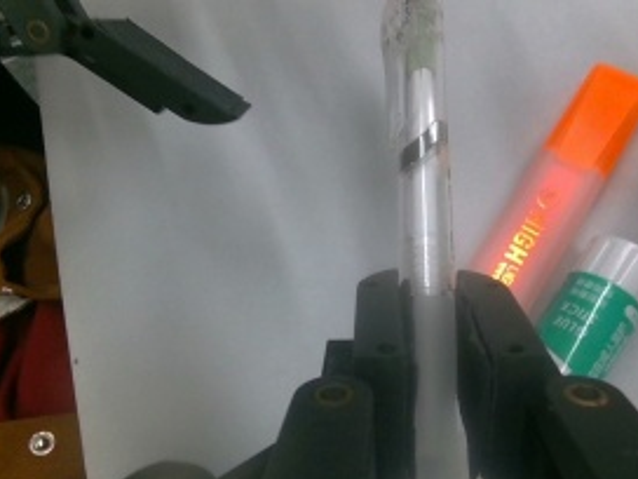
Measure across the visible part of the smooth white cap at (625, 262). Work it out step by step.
Physical span ≈ 1.3 cm
Opposite edges: (614, 282), (635, 245)
Span in pixels = sqrt((635 - 614)^2 + (282 - 245)^2) = 43 px
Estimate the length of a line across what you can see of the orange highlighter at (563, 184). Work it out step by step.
Physical span ≈ 2.4 cm
Opposite edges: (531, 167), (595, 202)
Span in pixels = sqrt((595 - 531)^2 + (202 - 167)^2) = 73 px
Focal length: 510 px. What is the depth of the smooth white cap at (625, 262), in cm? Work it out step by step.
Distance from the camera = focal length * physical span / span in pixels = 510 * 1.3 / 43 = 15.4 cm
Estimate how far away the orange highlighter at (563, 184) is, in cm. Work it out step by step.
Distance from the camera = focal length * physical span / span in pixels = 510 * 2.4 / 73 = 16.8 cm
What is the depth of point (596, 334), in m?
0.143
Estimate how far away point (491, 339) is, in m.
0.078
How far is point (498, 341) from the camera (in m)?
0.077
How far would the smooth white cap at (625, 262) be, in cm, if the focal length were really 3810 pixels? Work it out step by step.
Distance from the camera = focal length * physical span / span in pixels = 3810 * 1.3 / 43 = 115.2 cm
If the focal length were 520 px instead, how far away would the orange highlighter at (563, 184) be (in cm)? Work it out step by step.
Distance from the camera = focal length * physical span / span in pixels = 520 * 2.4 / 73 = 17.1 cm
